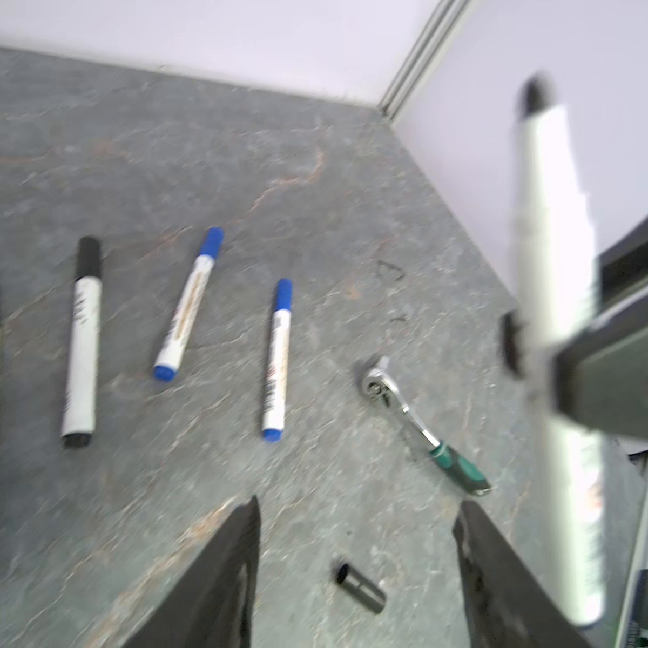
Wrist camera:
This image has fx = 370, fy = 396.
<question>Imagine arms parked at each side of the frame. Which arm, left or right, would need to stretch more to reach the green-handled ratchet? Return JSON.</question>
<answer>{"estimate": "left"}</answer>
<question>Would a person facing the camera need to reach to their right to get the green-handled ratchet? Return JSON.</question>
<answer>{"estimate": "no"}</answer>
